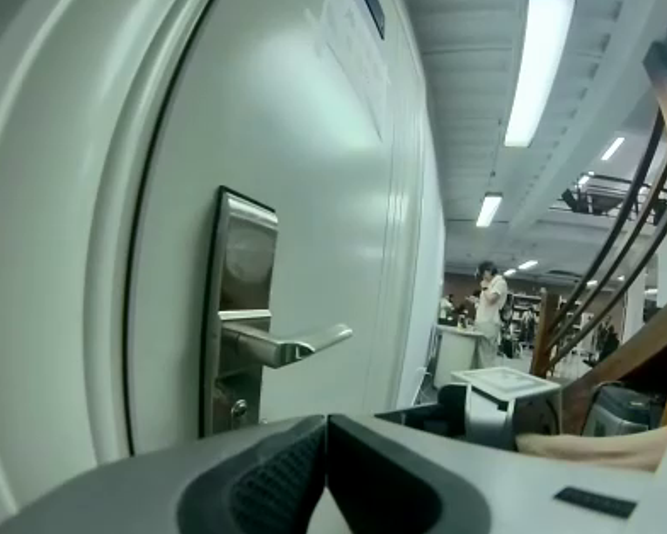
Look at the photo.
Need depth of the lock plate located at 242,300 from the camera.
21.1 cm.
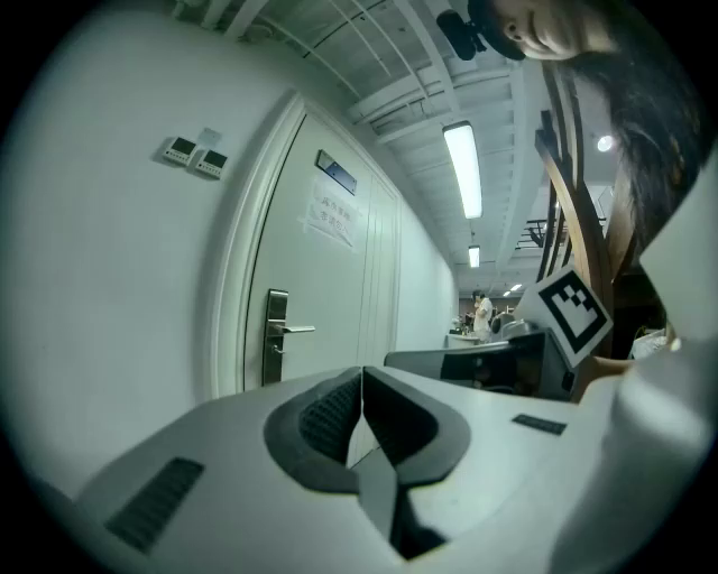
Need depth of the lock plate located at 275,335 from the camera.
51.5 cm.
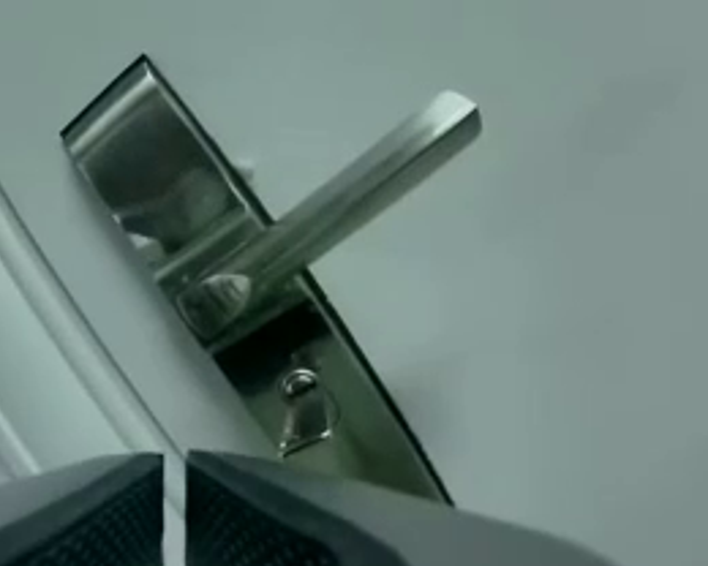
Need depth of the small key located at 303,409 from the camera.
22.3 cm.
